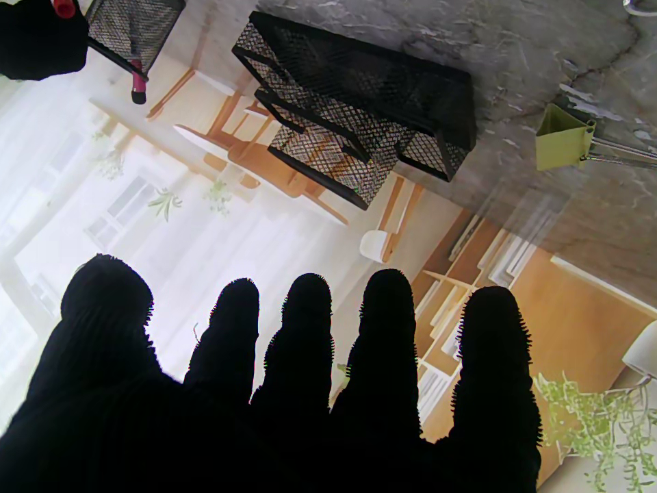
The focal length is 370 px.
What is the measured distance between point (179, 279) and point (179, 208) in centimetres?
13.3

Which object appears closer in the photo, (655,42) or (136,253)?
(655,42)

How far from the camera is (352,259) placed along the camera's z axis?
0.573 metres

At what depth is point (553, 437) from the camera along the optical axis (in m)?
0.490

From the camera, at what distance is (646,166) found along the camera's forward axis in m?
0.238

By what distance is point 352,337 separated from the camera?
21.14 inches

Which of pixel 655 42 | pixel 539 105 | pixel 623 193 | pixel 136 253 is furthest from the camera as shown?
pixel 136 253

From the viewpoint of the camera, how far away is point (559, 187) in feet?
1.091

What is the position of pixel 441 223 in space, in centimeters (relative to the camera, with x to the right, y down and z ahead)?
(16.6, -3.4, 57.5)

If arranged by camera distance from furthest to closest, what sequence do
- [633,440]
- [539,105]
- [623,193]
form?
[633,440]
[623,193]
[539,105]

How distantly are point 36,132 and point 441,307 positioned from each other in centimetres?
89.2

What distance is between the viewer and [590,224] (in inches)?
14.63

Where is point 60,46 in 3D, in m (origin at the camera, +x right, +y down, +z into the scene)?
(-0.236, -0.176, 0.306)

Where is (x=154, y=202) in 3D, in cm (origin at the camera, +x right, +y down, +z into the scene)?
(-32.4, -8.2, 66.7)

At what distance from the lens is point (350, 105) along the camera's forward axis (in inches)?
11.85

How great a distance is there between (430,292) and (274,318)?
22.9 cm

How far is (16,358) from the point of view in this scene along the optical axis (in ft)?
1.965

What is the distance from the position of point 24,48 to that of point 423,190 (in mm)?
509

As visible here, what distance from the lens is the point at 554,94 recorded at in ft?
0.735

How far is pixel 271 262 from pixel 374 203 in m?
0.186

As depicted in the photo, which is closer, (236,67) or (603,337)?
(603,337)

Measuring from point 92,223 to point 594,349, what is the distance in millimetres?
832

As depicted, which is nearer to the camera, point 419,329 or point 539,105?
point 539,105
